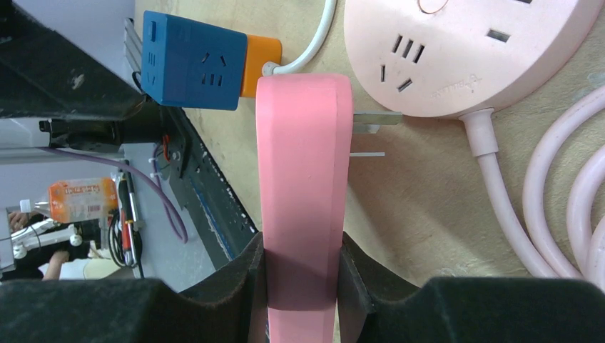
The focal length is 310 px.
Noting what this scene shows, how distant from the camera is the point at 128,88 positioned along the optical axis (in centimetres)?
14.4

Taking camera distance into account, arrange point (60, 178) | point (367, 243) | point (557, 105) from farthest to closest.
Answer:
1. point (60, 178)
2. point (367, 243)
3. point (557, 105)

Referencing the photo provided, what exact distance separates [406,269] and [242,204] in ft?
0.647

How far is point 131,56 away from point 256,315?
0.694m

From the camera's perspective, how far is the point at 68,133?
37.4 centimetres

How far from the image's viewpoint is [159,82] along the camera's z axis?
0.699 ft

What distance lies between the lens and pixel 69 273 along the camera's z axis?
6.812 ft

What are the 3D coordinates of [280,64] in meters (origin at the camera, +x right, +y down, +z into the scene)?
(-0.023, -0.092, 0.256)

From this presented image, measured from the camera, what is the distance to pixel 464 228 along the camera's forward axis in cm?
15.6

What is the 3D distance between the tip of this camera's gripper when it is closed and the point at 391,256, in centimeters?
7.4

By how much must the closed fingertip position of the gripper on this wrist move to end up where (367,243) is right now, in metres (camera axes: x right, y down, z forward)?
(0.041, 0.019, 0.058)

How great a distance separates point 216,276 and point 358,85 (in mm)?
154

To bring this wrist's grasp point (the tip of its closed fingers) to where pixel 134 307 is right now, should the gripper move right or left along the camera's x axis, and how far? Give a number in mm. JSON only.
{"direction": "left", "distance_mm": 16}

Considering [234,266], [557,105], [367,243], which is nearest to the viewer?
[234,266]

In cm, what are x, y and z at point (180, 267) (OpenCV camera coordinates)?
(-21.3, 15.2, 51.0)

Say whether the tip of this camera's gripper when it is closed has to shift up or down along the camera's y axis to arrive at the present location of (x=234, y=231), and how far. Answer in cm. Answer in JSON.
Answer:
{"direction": "down", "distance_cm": 3.7}

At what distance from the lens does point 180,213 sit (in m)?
0.483

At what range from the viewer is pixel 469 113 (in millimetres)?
127

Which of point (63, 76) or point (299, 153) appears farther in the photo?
point (63, 76)

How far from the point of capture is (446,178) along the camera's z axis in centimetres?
16.0

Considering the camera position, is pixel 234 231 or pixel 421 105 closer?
pixel 421 105

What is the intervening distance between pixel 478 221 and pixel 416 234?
3.6cm

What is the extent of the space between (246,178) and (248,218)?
0.140 feet

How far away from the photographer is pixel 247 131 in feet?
1.012

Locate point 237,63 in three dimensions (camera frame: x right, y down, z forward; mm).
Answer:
(-53, -84, 232)

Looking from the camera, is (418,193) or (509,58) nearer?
(509,58)

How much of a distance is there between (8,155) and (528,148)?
84.9 cm
